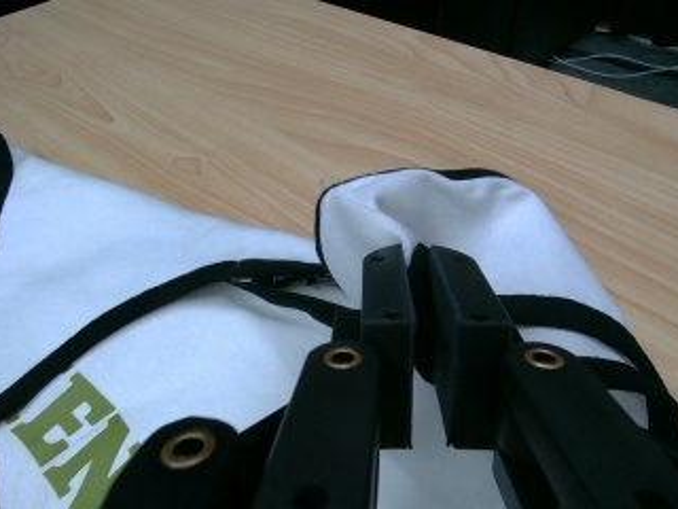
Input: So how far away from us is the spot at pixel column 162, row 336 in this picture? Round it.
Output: ~17 cm
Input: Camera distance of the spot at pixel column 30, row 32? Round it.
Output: ~38 cm
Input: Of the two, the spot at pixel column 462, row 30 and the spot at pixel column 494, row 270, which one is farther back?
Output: the spot at pixel column 462, row 30
